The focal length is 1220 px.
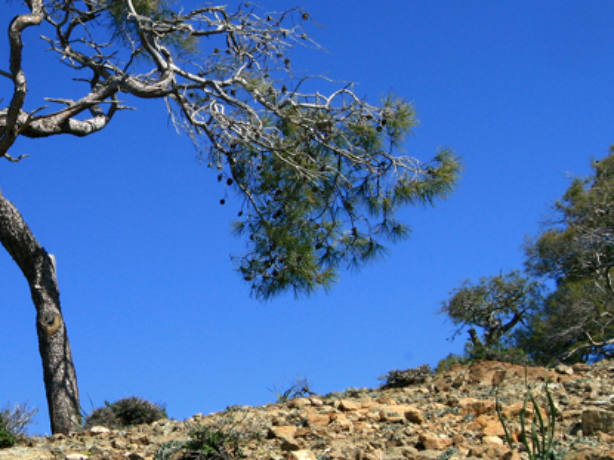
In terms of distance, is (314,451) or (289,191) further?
(289,191)

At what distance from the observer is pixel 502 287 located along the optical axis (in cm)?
2575

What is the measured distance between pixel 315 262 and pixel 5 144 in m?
3.79

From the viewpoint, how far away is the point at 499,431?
35.6ft

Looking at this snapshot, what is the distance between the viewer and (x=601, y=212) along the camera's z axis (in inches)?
921

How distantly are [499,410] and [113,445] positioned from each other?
3566mm

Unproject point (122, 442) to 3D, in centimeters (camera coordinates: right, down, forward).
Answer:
(-172, 197, 1143)

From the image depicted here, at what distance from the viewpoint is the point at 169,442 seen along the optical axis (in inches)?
431

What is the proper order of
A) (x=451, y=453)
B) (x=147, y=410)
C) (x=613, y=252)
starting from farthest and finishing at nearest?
1. (x=613, y=252)
2. (x=147, y=410)
3. (x=451, y=453)

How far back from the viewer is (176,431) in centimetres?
1161

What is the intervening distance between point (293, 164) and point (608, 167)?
14035 millimetres

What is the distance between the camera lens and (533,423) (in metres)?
11.0

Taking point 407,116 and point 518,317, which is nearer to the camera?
point 407,116

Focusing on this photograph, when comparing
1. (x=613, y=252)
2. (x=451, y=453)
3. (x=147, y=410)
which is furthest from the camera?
(x=613, y=252)

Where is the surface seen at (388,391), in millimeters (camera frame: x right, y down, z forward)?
(855, 1696, 13131)

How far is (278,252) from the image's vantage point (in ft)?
46.5

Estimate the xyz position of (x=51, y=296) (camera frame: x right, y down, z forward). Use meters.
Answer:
(-2.80, 0.72, 13.28)

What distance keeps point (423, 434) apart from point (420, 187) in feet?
12.8

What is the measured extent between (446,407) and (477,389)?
2.84 ft

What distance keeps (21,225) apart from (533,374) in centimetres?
575

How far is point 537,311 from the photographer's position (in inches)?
1014

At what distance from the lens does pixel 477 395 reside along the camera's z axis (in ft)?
40.5
